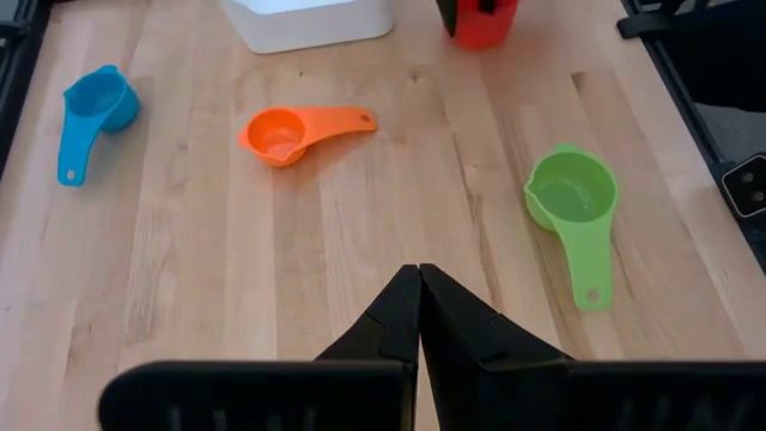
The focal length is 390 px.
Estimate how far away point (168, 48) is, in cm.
47.8
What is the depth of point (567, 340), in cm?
31.3
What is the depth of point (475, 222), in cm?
35.9
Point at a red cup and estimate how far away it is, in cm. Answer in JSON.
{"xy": [482, 29], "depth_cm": 41.8}
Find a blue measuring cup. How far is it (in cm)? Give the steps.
Position in the image: (102, 107)
Endpoints: (59, 155), (123, 76)
Size in the image = √((123 - 59)² + (155 - 76)²) = 102 px
Physical size ≈ 10.6 cm
Depth = focal length × physical size / size in the image = 390 × 10.6 / 102 = 40.5 cm
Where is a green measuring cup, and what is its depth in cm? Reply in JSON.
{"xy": [570, 189], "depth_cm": 35.7}
